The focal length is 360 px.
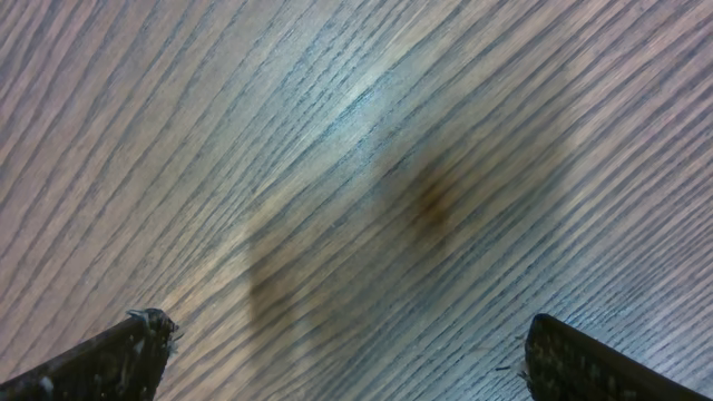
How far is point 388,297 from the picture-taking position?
5.59 inches

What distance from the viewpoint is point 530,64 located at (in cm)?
12.5

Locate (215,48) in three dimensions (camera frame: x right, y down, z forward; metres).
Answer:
(-0.054, -0.059, 0.142)

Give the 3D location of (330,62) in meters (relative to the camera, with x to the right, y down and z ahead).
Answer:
(-0.009, -0.051, 0.136)

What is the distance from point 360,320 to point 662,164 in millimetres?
122

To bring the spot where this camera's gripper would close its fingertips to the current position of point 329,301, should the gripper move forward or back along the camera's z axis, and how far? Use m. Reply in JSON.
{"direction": "forward", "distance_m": 0.051}

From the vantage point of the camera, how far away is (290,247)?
0.478ft

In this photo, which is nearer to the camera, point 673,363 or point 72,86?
point 673,363

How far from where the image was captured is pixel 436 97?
0.431ft

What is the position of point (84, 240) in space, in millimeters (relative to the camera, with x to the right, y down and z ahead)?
(-120, 18, 160)

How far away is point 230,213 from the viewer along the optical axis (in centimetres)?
14.8

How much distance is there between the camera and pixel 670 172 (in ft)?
0.402

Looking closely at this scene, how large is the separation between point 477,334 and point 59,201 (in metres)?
0.187

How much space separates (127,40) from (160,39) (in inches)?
0.60

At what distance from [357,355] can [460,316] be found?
0.045 m

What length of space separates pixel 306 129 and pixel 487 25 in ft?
0.245

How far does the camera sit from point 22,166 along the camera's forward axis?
16.0 centimetres

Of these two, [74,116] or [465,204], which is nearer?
[465,204]

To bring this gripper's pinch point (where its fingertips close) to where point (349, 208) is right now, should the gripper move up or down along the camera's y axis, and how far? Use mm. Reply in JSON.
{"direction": "up", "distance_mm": 31}

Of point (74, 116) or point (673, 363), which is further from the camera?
point (74, 116)

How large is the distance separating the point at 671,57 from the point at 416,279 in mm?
114

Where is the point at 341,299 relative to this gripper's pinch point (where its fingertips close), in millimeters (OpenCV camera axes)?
(-5, 5, 50)

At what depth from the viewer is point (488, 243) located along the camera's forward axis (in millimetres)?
134

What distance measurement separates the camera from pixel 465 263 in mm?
136

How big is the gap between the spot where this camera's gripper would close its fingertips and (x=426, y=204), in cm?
5.9
